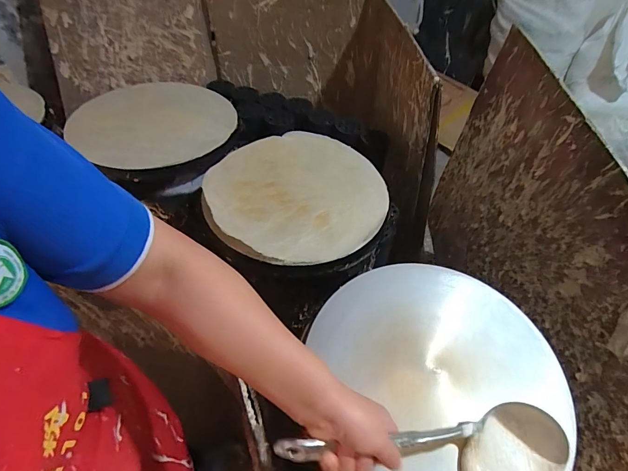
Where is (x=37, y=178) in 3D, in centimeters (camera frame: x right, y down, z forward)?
(-18.4, -3.8, 25.2)

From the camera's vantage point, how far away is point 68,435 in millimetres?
320

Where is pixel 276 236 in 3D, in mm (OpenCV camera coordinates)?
(-69, 1, 675)

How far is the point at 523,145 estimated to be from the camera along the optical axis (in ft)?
3.192

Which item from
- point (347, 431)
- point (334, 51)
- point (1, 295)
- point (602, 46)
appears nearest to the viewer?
point (1, 295)

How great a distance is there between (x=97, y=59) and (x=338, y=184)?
127.5cm

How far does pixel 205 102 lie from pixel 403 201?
0.806 metres

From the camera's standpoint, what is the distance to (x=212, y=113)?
92.6 centimetres

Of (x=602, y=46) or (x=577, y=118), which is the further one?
(x=602, y=46)

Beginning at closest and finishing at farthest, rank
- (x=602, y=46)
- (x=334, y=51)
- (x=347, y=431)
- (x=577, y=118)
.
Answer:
(x=347, y=431) < (x=577, y=118) < (x=334, y=51) < (x=602, y=46)

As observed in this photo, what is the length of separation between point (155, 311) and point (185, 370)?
1.066 metres

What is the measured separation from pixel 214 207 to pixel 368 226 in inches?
11.86

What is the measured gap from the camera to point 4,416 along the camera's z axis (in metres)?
0.241

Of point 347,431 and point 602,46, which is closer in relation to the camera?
point 347,431

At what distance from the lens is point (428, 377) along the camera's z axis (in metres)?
0.496

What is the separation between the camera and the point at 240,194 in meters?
0.737

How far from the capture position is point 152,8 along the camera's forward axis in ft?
4.595

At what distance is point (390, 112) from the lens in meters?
1.433

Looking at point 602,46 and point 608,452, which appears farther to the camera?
point 602,46

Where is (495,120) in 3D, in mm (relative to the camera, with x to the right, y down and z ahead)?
(614, -388, 1157)

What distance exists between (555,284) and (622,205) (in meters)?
0.222

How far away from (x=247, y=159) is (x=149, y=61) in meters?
0.964

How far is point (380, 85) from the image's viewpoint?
1455mm
